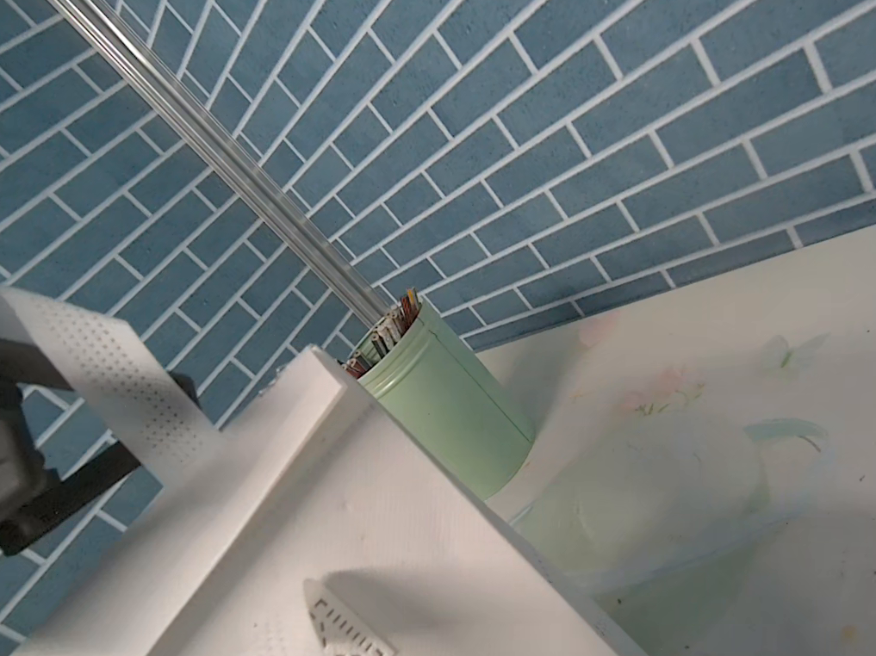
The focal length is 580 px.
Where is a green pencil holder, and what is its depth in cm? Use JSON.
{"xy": [426, 381], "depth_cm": 49.1}
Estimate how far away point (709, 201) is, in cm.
51.6
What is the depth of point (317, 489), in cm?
14.9
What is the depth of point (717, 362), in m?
0.452
